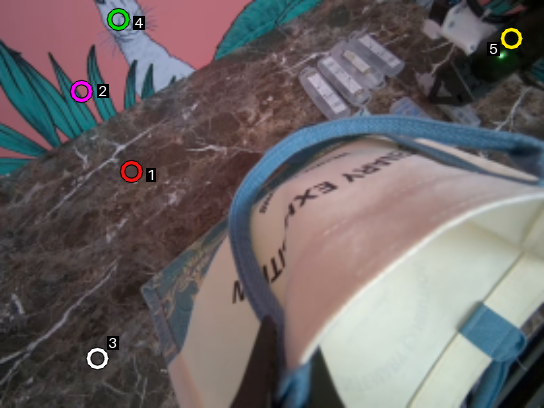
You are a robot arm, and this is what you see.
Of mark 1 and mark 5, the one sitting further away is mark 1.
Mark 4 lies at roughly 41.3 centimeters from the camera.
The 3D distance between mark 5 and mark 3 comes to 65.6 centimeters.
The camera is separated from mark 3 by 33.9 centimeters.
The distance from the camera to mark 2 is 45.3 centimeters.
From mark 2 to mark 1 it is 17.4 centimeters.
